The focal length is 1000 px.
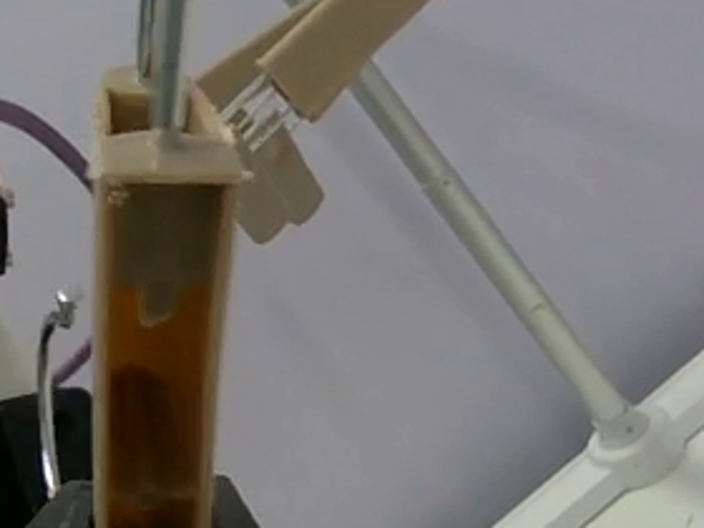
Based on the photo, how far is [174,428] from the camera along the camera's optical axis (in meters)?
0.101

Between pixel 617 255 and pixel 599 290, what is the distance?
30mm

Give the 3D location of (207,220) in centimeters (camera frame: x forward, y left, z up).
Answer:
(9.3, 1.4, 0.4)

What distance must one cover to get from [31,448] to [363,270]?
22.22 inches

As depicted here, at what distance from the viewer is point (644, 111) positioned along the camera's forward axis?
818 mm

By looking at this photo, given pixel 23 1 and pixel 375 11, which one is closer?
pixel 375 11

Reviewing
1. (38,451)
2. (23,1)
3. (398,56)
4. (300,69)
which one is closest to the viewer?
(38,451)

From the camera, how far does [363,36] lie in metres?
0.454

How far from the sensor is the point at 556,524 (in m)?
0.705

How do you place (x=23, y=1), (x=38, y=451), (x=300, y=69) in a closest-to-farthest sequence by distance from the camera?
(x=38, y=451)
(x=300, y=69)
(x=23, y=1)

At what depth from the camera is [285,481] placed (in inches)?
30.38

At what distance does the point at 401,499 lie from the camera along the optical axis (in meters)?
0.796

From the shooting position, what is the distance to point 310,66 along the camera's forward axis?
0.443 metres

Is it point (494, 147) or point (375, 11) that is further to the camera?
point (494, 147)

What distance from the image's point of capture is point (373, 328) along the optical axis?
779 millimetres

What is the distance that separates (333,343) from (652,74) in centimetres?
31.6

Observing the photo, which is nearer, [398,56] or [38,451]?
[38,451]

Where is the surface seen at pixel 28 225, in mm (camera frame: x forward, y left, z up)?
(707, 235, 30)

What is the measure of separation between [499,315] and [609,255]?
0.324 feet

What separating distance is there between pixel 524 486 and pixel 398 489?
0.341ft

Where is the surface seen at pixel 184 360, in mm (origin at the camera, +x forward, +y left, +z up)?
(98, 17, -10)

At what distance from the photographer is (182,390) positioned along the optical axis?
99mm

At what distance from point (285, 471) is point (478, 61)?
34.2 cm
